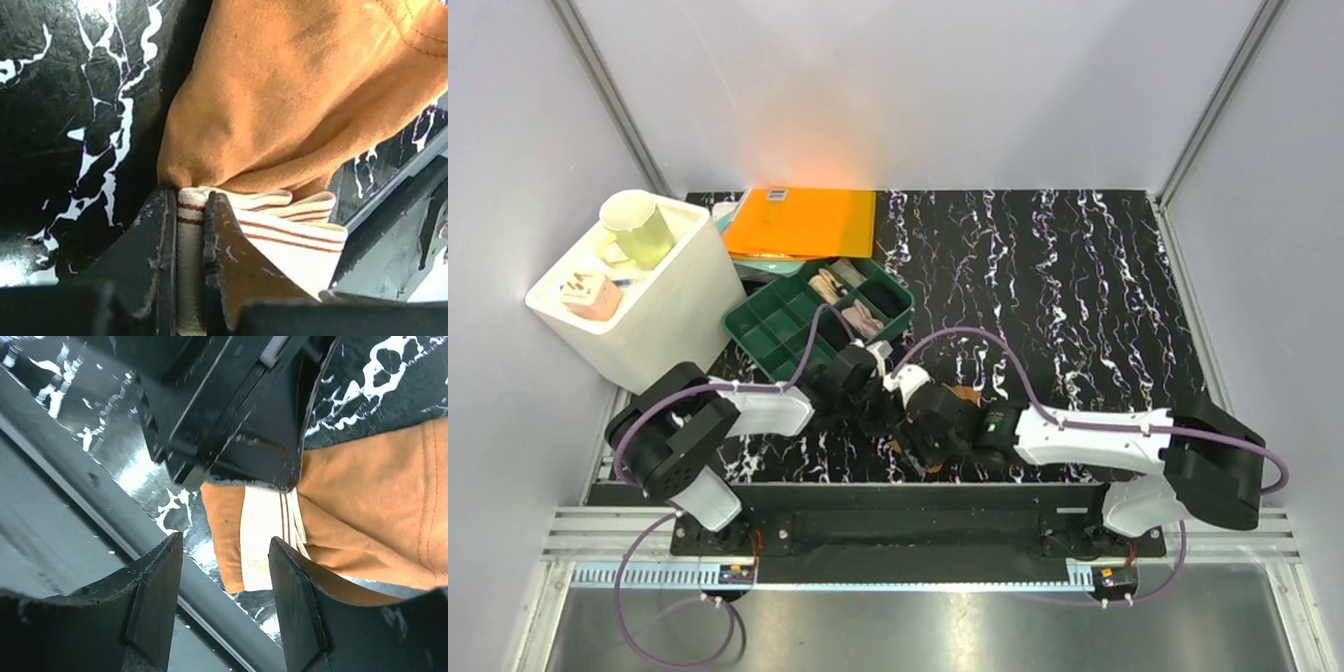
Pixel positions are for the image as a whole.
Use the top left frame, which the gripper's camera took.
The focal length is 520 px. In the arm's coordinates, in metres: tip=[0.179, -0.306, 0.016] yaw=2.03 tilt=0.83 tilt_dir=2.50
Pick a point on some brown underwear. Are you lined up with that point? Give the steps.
Brown underwear: pixel (334, 32)
Spot straight below the gripper: (174, 185)
Gap right in the image ≈ 0.030 m
Gap up in the image ≈ 0.047 m
Image right, in the arm's axes = (cos(yaw), sin(yaw)) = (cos(2.03), sin(2.03)) = (-0.443, 0.896)
Image up, in the arm's axes = (-sin(yaw), cos(yaw)) = (-0.896, -0.443)
Move = gap right × image right + gap up × image up = 0.030 × (-0.443, 0.896) + 0.047 × (-0.896, -0.443) = (-0.055, 0.006) m
Target = tip + move = (0.179, -0.306) + (-0.055, 0.006) = (0.124, -0.300) m
Length of the move = √((-0.055)² + 0.006²) = 0.055 m
Lined up (within 0.02 m)? 0.055 ≥ 0.02, so no
